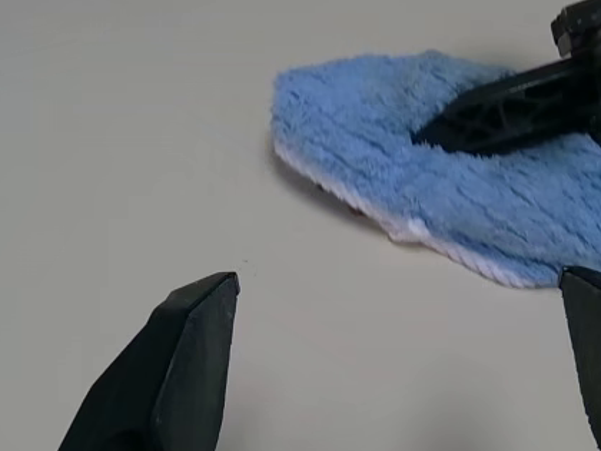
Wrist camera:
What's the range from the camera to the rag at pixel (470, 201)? about 0.239 meters
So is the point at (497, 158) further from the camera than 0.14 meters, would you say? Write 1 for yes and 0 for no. 1
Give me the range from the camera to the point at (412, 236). about 0.251 meters
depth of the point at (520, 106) about 0.238 meters
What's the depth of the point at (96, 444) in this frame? about 0.078 meters
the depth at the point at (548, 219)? about 0.232 meters
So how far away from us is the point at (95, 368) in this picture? about 0.222 meters
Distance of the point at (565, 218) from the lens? about 0.231 meters
